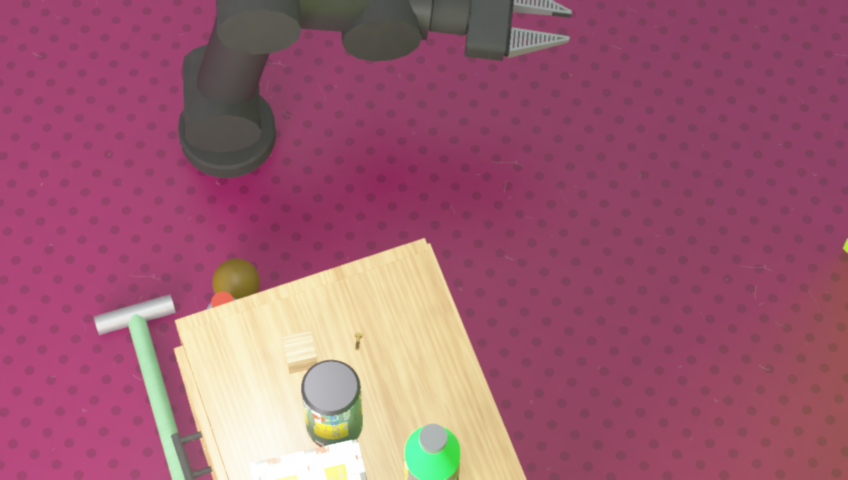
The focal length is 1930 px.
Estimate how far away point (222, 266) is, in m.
2.688
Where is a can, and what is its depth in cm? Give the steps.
Position in the image: (332, 403)
Opposite edges: (303, 406), (361, 398)
Apparent size = sqrt((361 - 303)^2 + (406 - 398)^2) = 59 px
True size ≈ 6.4 cm
Distance = focal length * true size / apparent size = 1930 * 6.4 / 59 = 209.4 cm
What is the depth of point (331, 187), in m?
2.808
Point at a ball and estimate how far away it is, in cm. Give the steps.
Position in the image: (236, 278)
Opposite edges: (215, 272), (259, 284)
Apparent size = sqrt((259 - 215)^2 + (284 - 272)^2) = 46 px
True size ≈ 6.4 cm
Distance = focal length * true size / apparent size = 1930 * 6.4 / 46 = 268.5 cm
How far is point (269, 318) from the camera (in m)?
2.284
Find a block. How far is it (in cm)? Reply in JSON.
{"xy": [299, 351], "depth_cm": 222.9}
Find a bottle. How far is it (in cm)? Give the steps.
Position in the image: (432, 454)
Opposite edges: (405, 451), (460, 451)
Apparent size = 460 - 405 = 55 px
True size ≈ 6.0 cm
Distance = focal length * true size / apparent size = 1930 * 6.0 / 55 = 210.5 cm
